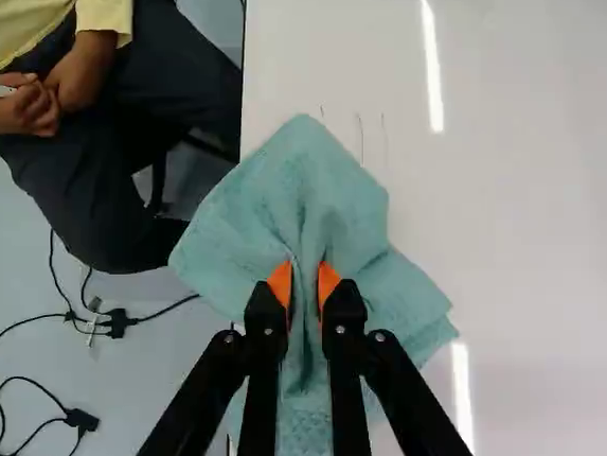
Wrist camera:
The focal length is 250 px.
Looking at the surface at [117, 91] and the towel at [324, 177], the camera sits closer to the towel at [324, 177].
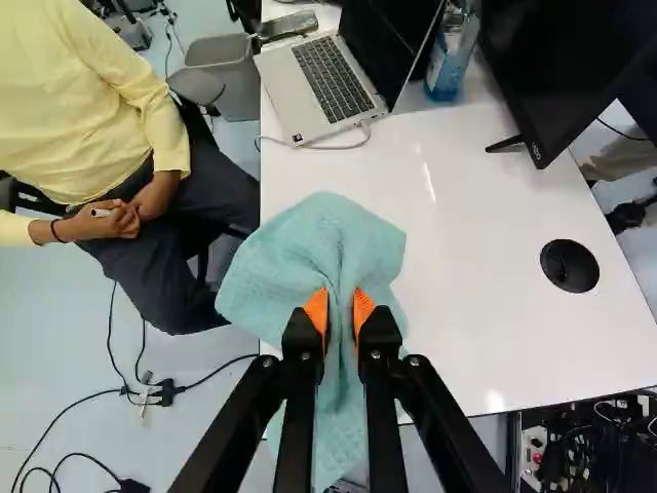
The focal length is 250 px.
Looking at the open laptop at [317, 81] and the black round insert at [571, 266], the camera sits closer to the black round insert.
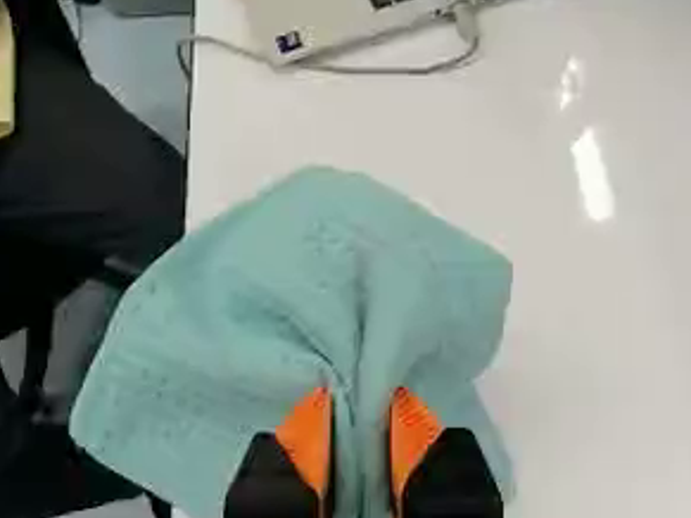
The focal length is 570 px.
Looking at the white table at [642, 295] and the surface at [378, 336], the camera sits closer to the surface at [378, 336].
